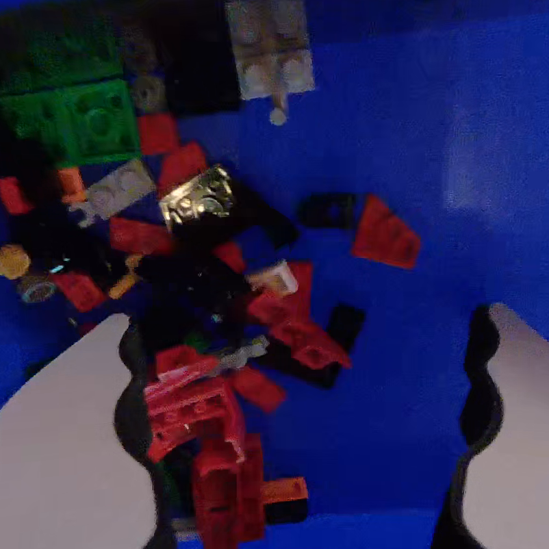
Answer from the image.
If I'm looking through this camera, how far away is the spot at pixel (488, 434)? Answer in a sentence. From the viewpoint of this photo, the spot at pixel (488, 434) is 0.084 m away.
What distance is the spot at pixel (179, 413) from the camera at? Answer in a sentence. Measured from the camera, the spot at pixel (179, 413) is 0.137 m away.
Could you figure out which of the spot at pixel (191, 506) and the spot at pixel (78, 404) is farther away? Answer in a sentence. Given the spot at pixel (191, 506) and the spot at pixel (78, 404), the farther one from the lens is the spot at pixel (191, 506).
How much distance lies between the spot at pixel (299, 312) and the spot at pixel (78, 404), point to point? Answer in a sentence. Measured point to point, the spot at pixel (299, 312) and the spot at pixel (78, 404) are 0.061 m apart.
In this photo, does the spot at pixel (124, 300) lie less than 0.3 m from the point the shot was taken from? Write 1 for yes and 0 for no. 1
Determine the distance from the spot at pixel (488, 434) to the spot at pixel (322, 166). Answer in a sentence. A string stretched from the spot at pixel (488, 434) to the spot at pixel (322, 166) would measure 0.072 m.
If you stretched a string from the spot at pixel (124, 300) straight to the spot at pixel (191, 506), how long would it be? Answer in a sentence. The spot at pixel (191, 506) lies at a distance from the spot at pixel (124, 300) of about 0.062 m.
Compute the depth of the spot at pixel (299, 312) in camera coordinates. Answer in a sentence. The range from the camera to the spot at pixel (299, 312) is 0.139 m.
